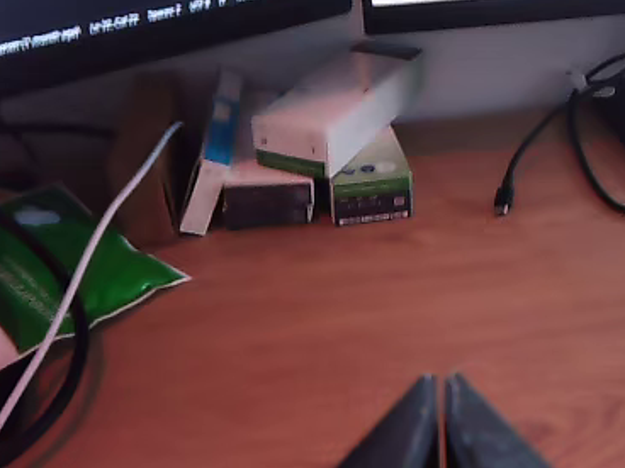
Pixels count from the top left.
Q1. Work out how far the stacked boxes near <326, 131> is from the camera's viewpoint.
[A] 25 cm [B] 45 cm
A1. [B]

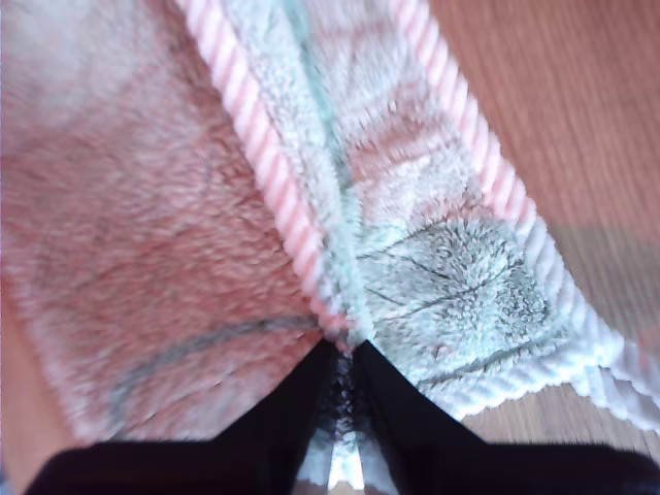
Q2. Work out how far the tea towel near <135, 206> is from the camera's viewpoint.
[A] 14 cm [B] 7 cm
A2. [A]

